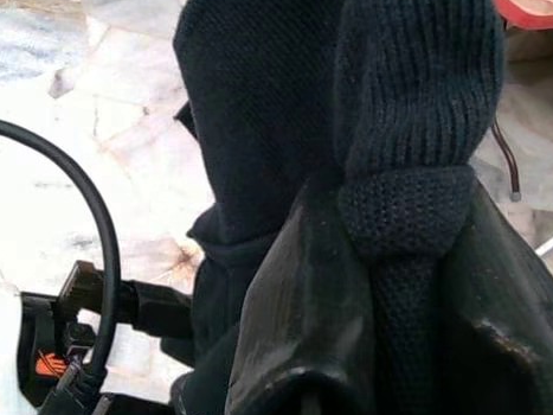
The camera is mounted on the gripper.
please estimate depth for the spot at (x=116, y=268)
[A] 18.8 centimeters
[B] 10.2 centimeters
[A]
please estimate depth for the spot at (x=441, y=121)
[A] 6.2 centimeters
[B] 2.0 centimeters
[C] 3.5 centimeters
[A]
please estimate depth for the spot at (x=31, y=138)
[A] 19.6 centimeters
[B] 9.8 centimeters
[A]
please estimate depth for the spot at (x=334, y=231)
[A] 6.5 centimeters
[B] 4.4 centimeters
[A]
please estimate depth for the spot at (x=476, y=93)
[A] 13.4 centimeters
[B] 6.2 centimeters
[B]
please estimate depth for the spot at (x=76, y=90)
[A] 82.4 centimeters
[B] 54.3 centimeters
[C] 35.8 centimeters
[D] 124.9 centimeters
[D]
